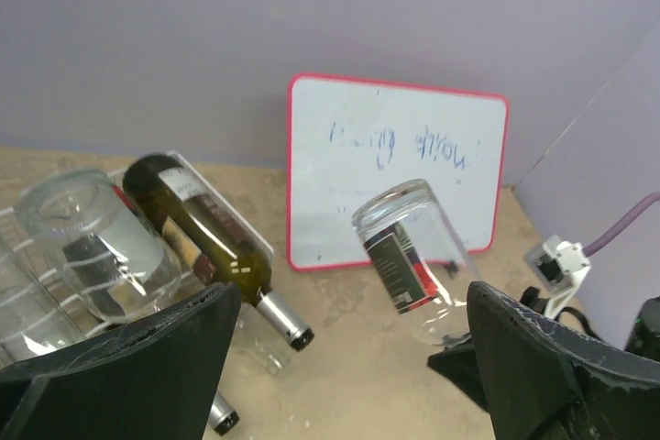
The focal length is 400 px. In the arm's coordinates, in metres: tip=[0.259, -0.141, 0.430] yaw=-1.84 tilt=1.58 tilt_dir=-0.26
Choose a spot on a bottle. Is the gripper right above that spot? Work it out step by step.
Bottle: pixel (215, 247)
Spot straight below the gripper: below the image
Offset right in the image ≈ -0.082 m
Offset up in the image ≈ 0.188 m
Image right, in the arm's axes = (cos(yaw), sin(yaw)) = (cos(-1.84), sin(-1.84)) = (-0.266, -0.964)
Image up, in the arm's axes = (-sin(yaw), cos(yaw)) = (0.964, -0.266)
Move = offset right × image right + offset up × image up = -0.082 × (-0.266, -0.964) + 0.188 × (0.964, -0.266) = (0.203, 0.029) m
Goal = tip + move = (0.259, -0.141) + (0.203, 0.029) = (0.462, -0.112) m
Distance to move = √(0.203² + 0.029²) = 0.205 m
Lined up (within 0.02 m)? 0.205 ≥ 0.02, so no
